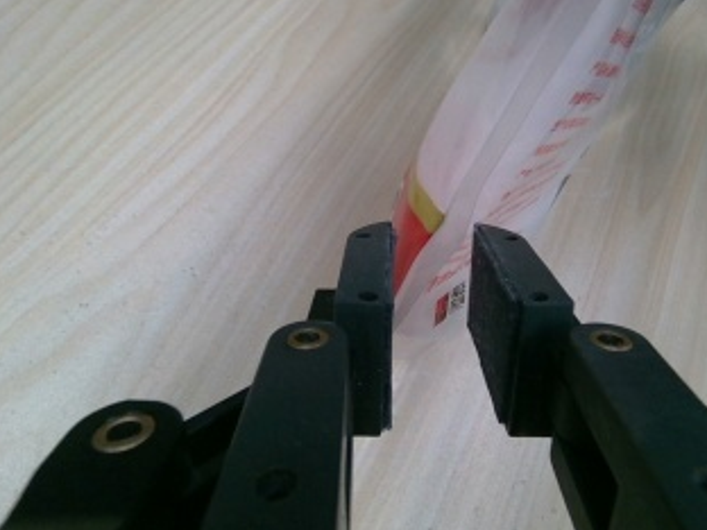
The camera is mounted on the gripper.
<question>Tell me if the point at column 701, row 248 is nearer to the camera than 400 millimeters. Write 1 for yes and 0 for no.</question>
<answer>1</answer>
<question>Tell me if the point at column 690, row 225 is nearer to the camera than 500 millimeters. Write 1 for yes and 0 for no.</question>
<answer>1</answer>
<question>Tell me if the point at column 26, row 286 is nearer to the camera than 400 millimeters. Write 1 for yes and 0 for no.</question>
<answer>1</answer>
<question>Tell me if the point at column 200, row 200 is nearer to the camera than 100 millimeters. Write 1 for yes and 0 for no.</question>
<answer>0</answer>
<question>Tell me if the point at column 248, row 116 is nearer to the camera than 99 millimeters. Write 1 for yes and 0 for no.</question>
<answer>0</answer>
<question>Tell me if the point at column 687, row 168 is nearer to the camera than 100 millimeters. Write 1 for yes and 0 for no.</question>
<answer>0</answer>
